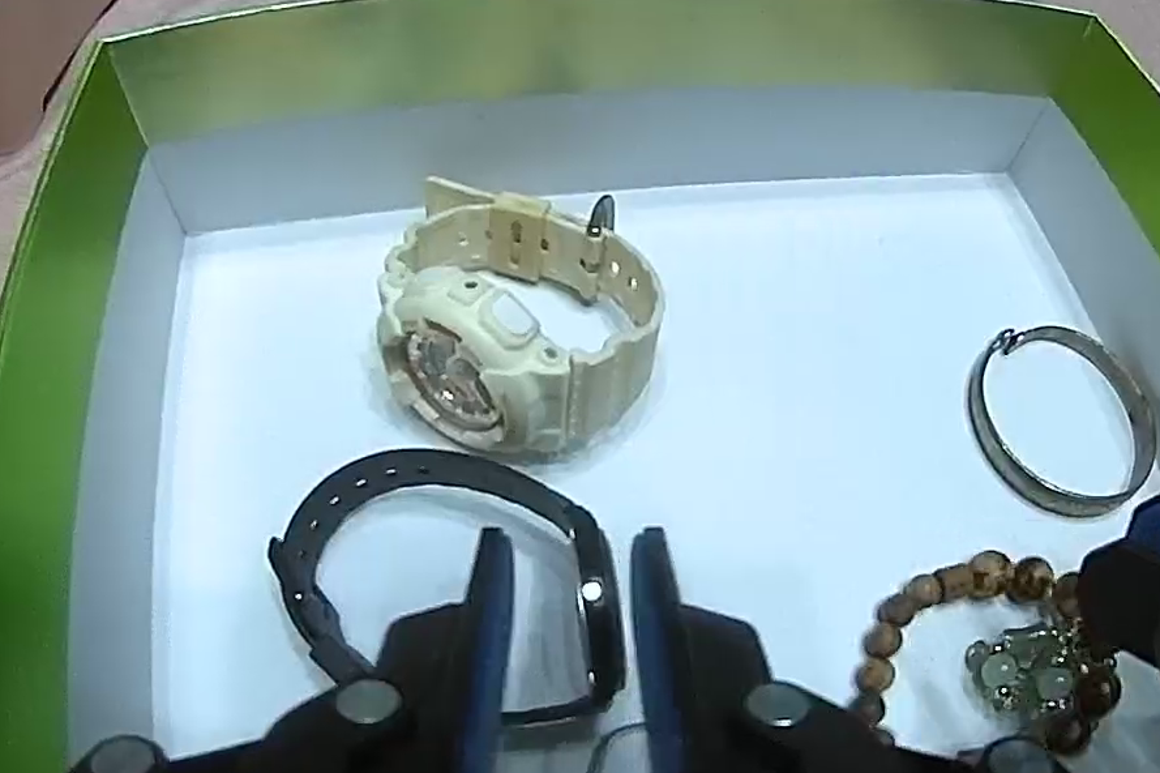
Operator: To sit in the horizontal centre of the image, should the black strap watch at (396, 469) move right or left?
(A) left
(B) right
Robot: (B) right
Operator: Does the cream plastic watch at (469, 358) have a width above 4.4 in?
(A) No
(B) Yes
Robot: (A) No
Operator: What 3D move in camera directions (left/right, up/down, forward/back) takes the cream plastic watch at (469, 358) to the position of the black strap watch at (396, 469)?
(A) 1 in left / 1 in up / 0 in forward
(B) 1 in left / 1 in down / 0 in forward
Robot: (B) 1 in left / 1 in down / 0 in forward
